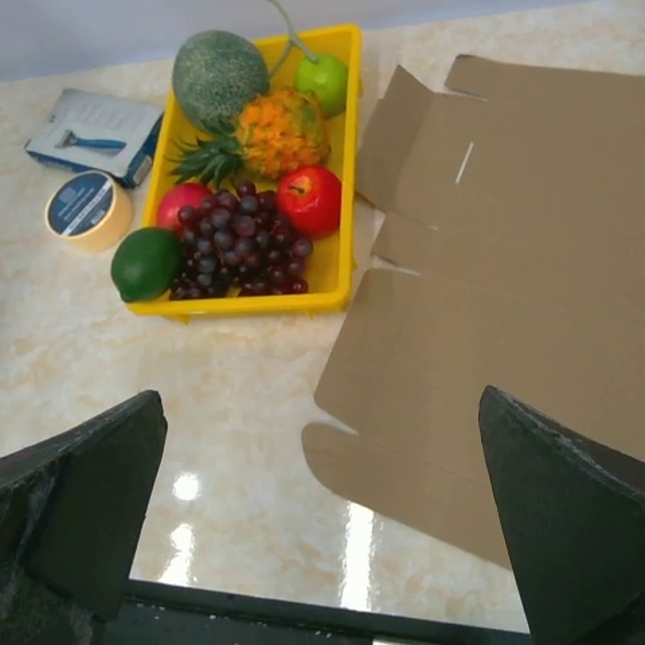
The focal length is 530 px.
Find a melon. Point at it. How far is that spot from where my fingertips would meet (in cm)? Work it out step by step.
Where the fingertips would meet: at (322, 398), depth ~ 14.9 cm
Melon: at (221, 70), depth ~ 59.7 cm
Ahead = object depth - fingertip depth = 59.7 - 14.9 = 44.8 cm
Right of the fingertips ~ -12.7 cm
Down from the fingertips ~ -31.3 cm
Distance = sqrt(ahead**2 + right**2 + down**2) = sqrt(44.8**2 + (-12.7)**2 + (-31.3)**2) = 56.1 cm
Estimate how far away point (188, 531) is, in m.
0.523
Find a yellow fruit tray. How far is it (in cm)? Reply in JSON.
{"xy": [328, 269], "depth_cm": 58.3}
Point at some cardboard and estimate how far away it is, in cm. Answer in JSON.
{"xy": [575, 214], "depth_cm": 55.0}
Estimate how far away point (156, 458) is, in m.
0.142
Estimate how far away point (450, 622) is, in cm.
44.5
